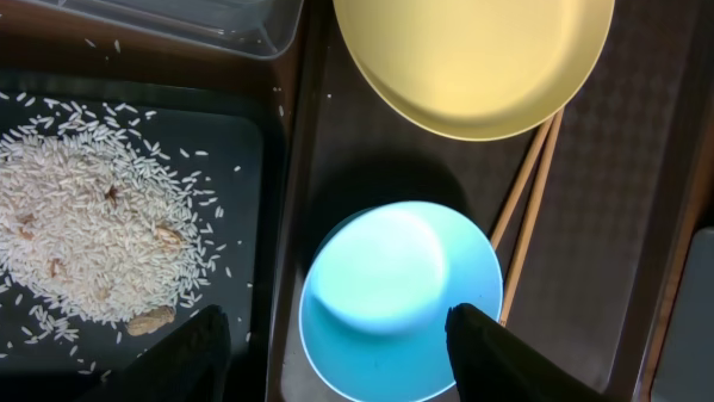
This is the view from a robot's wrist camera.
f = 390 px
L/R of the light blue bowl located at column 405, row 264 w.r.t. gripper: right
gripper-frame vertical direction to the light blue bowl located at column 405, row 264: down
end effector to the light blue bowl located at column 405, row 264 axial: 14 cm
